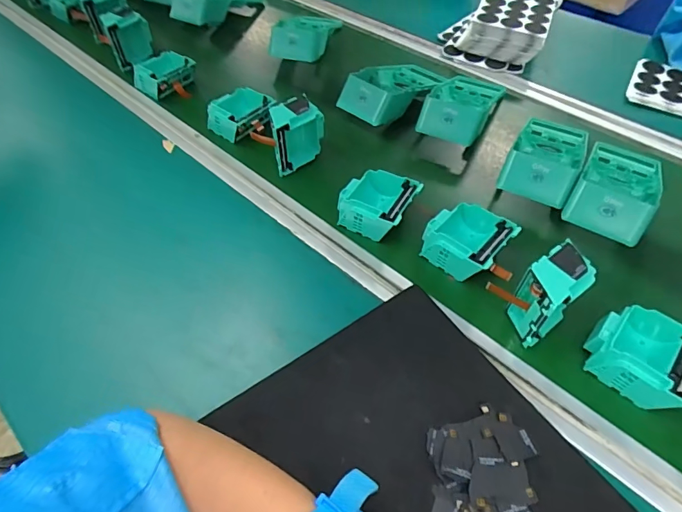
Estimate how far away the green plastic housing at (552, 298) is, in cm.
39.9
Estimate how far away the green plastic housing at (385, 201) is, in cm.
50.4
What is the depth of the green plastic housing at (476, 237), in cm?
46.7
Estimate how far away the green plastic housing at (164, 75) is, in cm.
68.4
